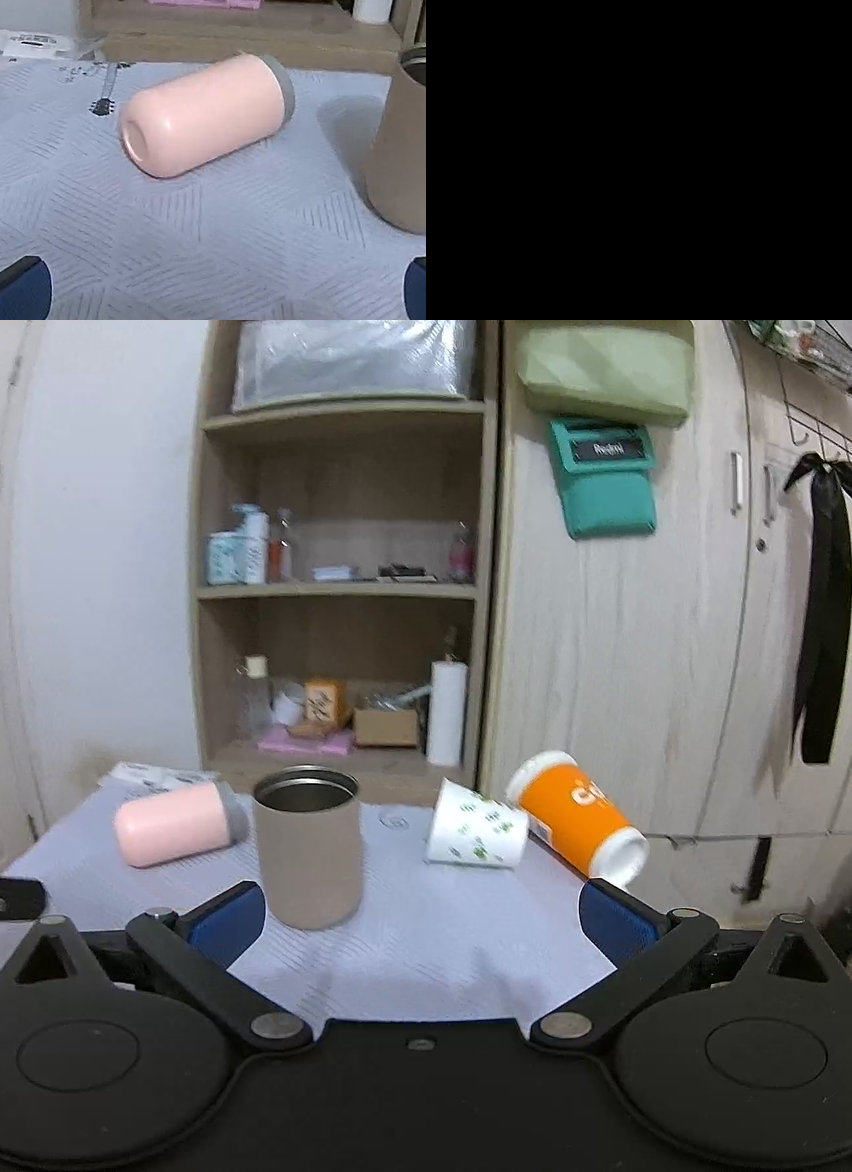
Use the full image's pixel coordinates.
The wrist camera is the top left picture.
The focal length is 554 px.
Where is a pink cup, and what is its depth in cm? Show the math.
Location: (204, 114)
Edges: (123, 145), (292, 86)
Size in the image = √((292 − 123)² + (145 − 86)²) = 179 px
Physical size ≈ 12.2 cm
Depth = focal length × physical size ÷ size in the image = 554 × 12.2 ÷ 179 = 37.8 cm
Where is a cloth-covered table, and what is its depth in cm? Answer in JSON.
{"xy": [215, 252], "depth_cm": 31.3}
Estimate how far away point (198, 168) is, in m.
0.376
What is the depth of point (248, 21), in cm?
79.8
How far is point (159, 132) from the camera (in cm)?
33.9
